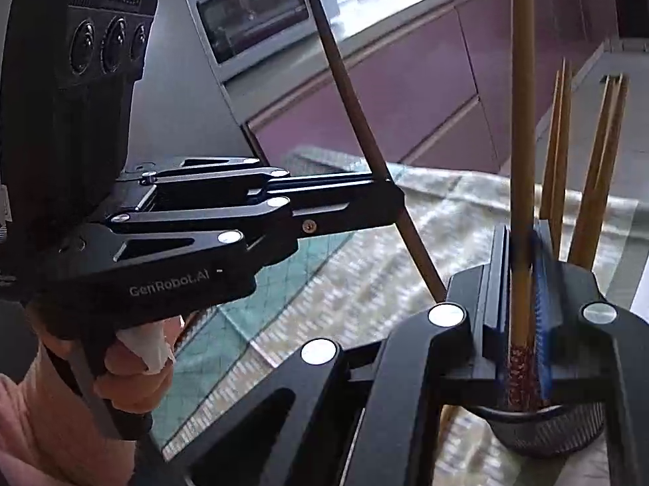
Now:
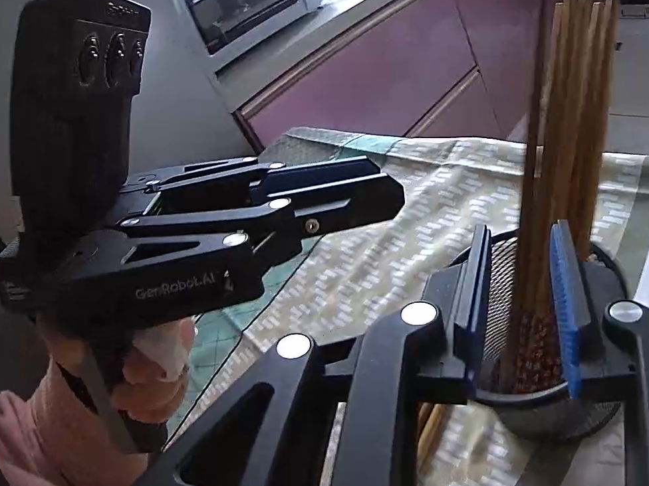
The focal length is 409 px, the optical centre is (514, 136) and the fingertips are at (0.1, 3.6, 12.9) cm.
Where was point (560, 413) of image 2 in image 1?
[550, 430]
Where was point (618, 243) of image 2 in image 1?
[609, 281]
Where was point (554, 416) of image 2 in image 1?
[545, 433]
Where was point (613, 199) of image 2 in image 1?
[606, 240]
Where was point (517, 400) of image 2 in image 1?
[513, 415]
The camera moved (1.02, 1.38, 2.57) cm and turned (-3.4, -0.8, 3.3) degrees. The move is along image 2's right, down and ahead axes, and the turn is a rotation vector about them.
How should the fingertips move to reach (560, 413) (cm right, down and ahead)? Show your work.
Same point in image 1: (550, 430)
Lens distortion: too large to triangulate
Depth ≈ 14.9 cm
Right of the camera ≈ 2.0 cm
Down from the camera ≈ 12.2 cm
From the fingertips = (right, down, depth) - fingertips = (2.0, 12.2, 14.9) - (0.1, 3.6, 12.9) = (1.9, 8.6, 2.0) cm
Between the fingers? no
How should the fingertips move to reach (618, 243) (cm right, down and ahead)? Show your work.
Same point in image 1: (609, 281)
Lens distortion: small
With the camera's turn undone = (609, 281) rotated by (3.4, 0.8, -3.3) degrees = (621, 249)
Parallax in y = 249 - 243 = 6 px, too small to triangulate
Depth ≈ 28.0 cm
Right of the camera ≈ 7.5 cm
Down from the camera ≈ 7.7 cm
From the fingertips = (right, down, depth) - fingertips = (7.5, 7.7, 28.0) - (0.1, 3.6, 12.9) = (7.4, 4.1, 15.1) cm
Between the fingers? no
